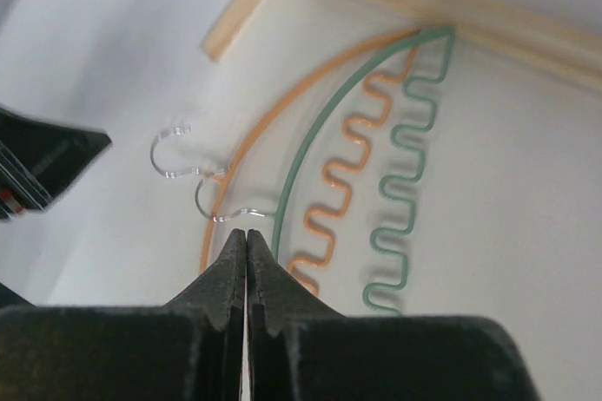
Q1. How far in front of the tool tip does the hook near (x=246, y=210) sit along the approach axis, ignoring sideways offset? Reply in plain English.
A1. The fingertips would come level with the hook near (x=246, y=210) after a forward move of 0.133m.

